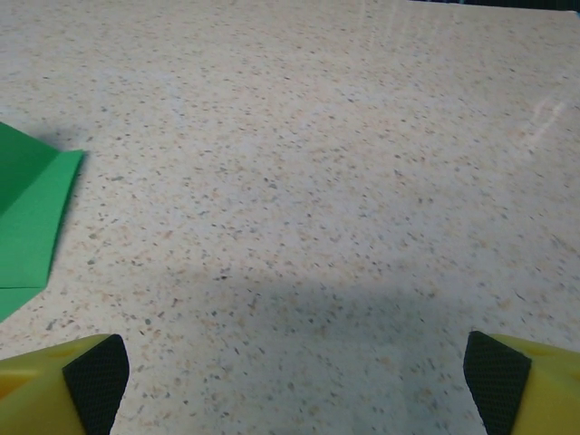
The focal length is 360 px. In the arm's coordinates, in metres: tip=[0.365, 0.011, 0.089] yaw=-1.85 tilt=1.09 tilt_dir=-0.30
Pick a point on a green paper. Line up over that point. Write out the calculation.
Green paper: pixel (37, 172)
Going straight down, the gripper lands at: (289, 405)
Offset right in the image: about -0.161 m
Offset up in the image: about 0.131 m
Image right, in the arm's axes = (cos(yaw), sin(yaw)) = (cos(-1.85), sin(-1.85)) = (-0.276, -0.961)
Image up, in the arm's axes = (-sin(yaw), cos(yaw)) = (0.961, -0.276)
Move = offset right * image right + offset up * image up = -0.161 * (-0.276, -0.961) + 0.131 * (0.961, -0.276) = (0.170, 0.119) m
Target = tip + move = (0.365, 0.011) + (0.170, 0.119) = (0.535, 0.130) m
Length of the move = sqrt(0.170^2 + 0.119^2) = 0.208 m
Lined up to begin with (within 0.02 m)? 0.208 >= 0.02, so no
